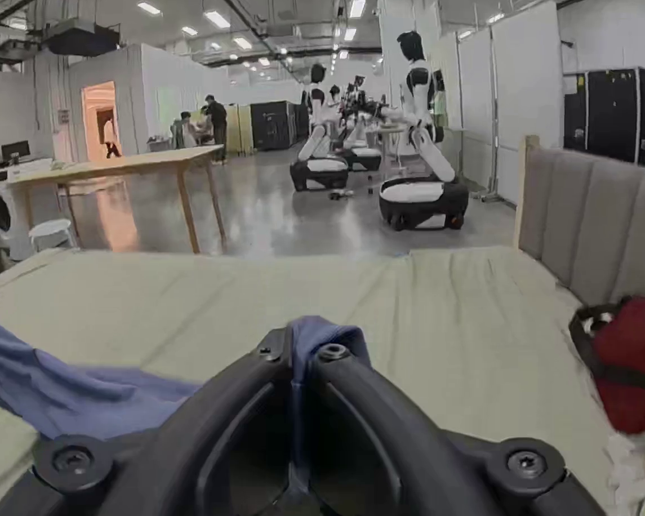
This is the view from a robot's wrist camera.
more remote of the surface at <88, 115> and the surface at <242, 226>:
The surface at <88, 115>.
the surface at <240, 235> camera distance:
2.66 meters.
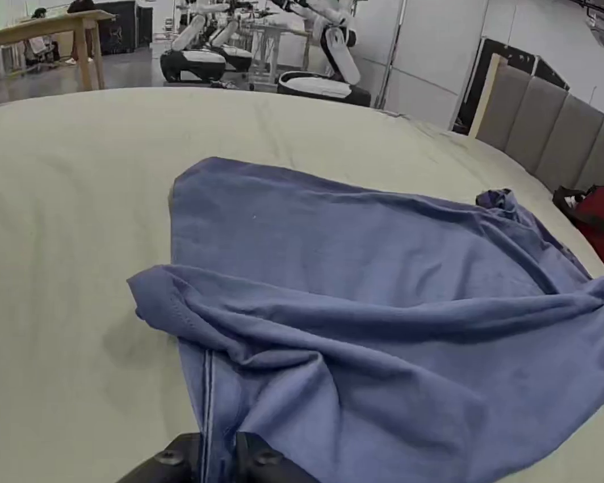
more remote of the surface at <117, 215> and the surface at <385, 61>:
The surface at <385, 61>.
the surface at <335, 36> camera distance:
2.20 meters.
